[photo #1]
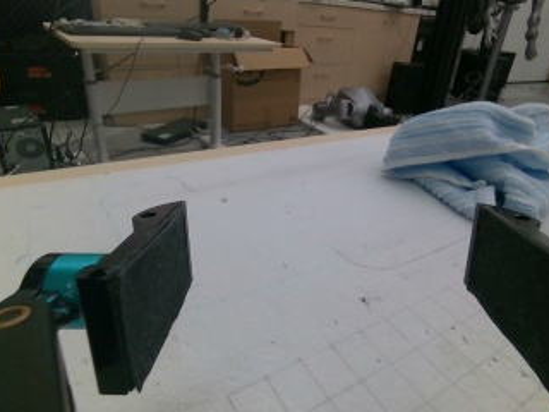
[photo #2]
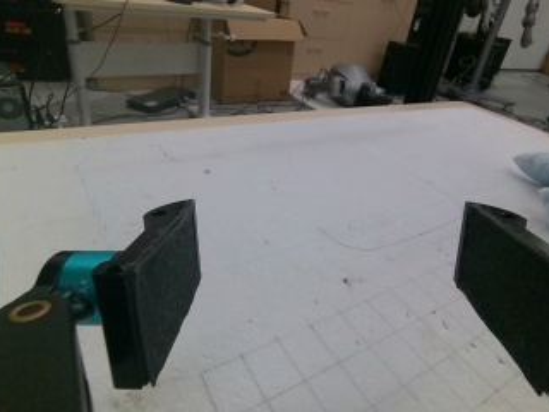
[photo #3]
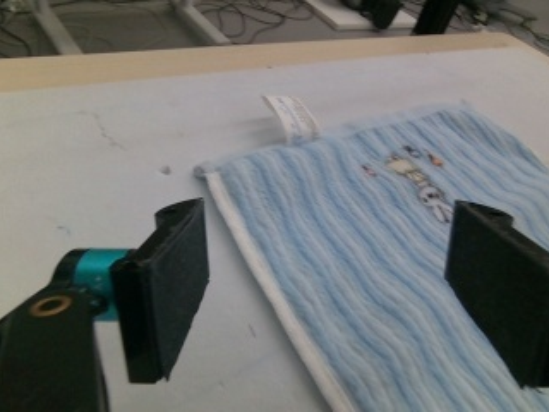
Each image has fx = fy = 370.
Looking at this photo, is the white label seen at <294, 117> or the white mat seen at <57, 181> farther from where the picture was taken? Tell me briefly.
the white label
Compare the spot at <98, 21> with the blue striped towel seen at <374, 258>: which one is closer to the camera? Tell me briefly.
It looks like the blue striped towel seen at <374, 258> is nearer.
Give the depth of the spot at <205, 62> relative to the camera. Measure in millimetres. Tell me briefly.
It's roughly 293 mm from the lens.
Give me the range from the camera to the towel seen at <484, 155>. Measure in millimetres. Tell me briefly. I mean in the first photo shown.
The camera is 344 mm from the towel seen at <484, 155>.
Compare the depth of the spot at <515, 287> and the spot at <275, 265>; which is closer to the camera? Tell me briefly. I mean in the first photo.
The spot at <515, 287> is in front.
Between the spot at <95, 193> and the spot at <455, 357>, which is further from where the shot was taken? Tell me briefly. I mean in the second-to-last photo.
The more distant is the spot at <95, 193>.
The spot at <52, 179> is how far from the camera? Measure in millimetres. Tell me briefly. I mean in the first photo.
Depth: 340 mm.
